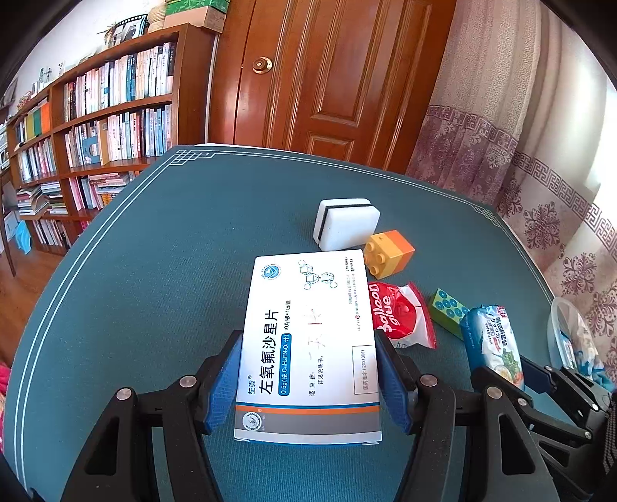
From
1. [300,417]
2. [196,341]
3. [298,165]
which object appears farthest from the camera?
[298,165]

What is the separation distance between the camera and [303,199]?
303 millimetres

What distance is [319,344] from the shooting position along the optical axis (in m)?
0.103

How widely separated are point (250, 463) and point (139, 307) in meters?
0.144

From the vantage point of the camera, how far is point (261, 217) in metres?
0.260

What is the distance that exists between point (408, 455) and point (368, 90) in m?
0.995

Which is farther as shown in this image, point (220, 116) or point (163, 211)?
point (220, 116)

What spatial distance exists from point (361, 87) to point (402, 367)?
37.30 inches

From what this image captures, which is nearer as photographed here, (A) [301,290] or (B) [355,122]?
(A) [301,290]

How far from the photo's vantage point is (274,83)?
0.665m

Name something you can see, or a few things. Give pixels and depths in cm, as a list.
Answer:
- teal table mat (154,270): 18.3 cm
- white medicine box (309,340): 10.5 cm

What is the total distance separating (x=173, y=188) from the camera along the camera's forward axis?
0.278 m

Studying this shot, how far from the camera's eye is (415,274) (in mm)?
243

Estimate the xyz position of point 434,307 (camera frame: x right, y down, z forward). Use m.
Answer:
(0.113, 0.034, 0.196)

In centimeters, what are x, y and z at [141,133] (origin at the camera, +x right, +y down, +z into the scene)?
(-65.5, -53.5, 62.6)

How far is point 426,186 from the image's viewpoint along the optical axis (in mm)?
442

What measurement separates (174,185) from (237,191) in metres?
0.100

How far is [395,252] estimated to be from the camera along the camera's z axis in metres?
0.210
